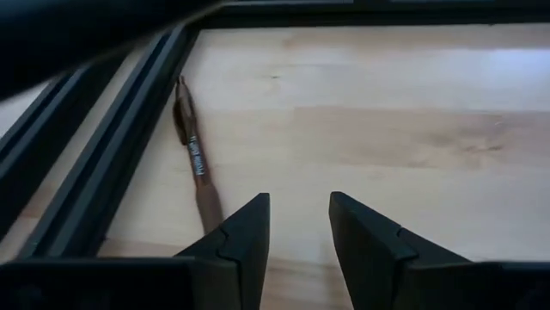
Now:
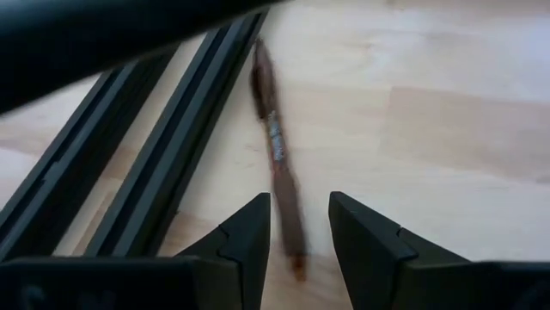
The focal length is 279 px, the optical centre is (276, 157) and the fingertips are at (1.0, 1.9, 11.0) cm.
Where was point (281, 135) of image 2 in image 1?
[202, 154]
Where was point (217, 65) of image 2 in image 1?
[141, 98]
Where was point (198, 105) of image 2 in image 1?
[126, 128]
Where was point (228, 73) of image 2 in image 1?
[151, 108]
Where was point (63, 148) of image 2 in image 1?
out of view
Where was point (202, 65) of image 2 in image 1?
[127, 99]
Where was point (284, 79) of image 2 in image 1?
[202, 109]
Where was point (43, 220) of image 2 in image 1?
out of view
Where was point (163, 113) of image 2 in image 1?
[92, 137]
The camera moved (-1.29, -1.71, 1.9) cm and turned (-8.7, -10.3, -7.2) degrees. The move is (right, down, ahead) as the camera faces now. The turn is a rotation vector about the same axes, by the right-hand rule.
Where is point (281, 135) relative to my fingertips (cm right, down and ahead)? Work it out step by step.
Same point in image 1: (202, 154)
Lens distortion: small
Corrected for the turn = (202, 154) rotated by (8.7, 10.3, 7.2) degrees = (257, 106)
Parallax in y = 106 - 135 = -29 px
Pixels from centre = 106 - 157 = -51 px
Depth = (focal length · move down - pixels from centre · move ahead) / parallax = (279 · (-1.71) - (-51) · 1.9) / (-29) = (-477.09 - (-96.9)) / (-29) = -380.19 / (-29) = 13.1 cm
Right of the camera = (x - centre x) · depth / focal length = (281 - 276) · 13.1 / 279 = 0.2 cm
Down from the camera = (y - centre y) · depth / focal length = (135 - 157) · 13.1 / 279 = -1.0 cm
From the fingertips = (right, down, depth) - fingertips = (0.2, -1.0, 13.1) - (1.0, 1.9, 11.0) = (-0.8, -2.9, 2.1) cm
Between the fingers? no
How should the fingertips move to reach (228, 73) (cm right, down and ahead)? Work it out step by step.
Same point in image 1: (151, 108)
Lens distortion: small
Corrected for the turn = (151, 108) rotated by (8.7, 10.3, 7.2) degrees = (213, 55)
Parallax in y = 55 - 73 = -18 px
Pixels from centre = 55 - 157 = -102 px
Depth = (focal length · move down - pixels from centre · move ahead) / parallax = (279 · (-1.71) - (-102) · 1.9) / (-18) = (-477.09 - (-193.8)) / (-18) = -283.29 / (-18) = 15.7 cm
Right of the camera = (x - centre x) · depth / focal length = (228 - 276) · 15.7 / 279 = -2.7 cm
Down from the camera = (y - centre y) · depth / focal length = (73 - 157) · 15.7 / 279 = -4.7 cm
From the fingertips = (right, down, depth) - fingertips = (-2.7, -4.7, 15.7) - (1.0, 1.9, 11.0) = (-3.7, -6.6, 4.7) cm
Between the fingers? no
